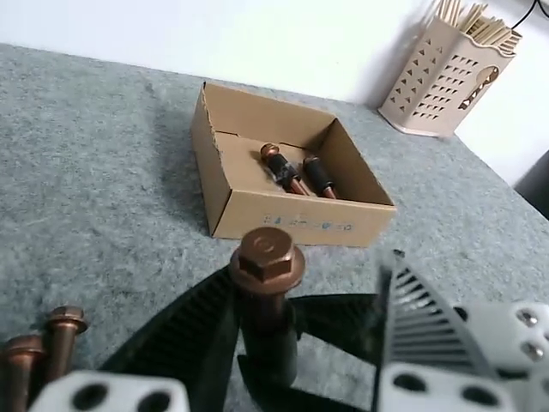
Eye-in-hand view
> What's the depth to the perforated holder located at (447, 78)?
~592 mm
> Which lies at a shorter distance from the camera: pixel (453, 54) or pixel (324, 154)?
Pixel (324, 154)
> Pixel (442, 335) — depth?
~82 mm
> Estimate the camera's range to pixel (509, 264).
~442 mm
> Estimate the camera's range to pixel (204, 186).
~325 mm
> When you look at this photo, can you tell me which of the two, pixel (254, 349) or pixel (221, 145), is positioned farther away from the camera that took it?
Pixel (221, 145)
> Let me check the distance from pixel (254, 349) to the perforated holder located at (447, 78).
~589 mm
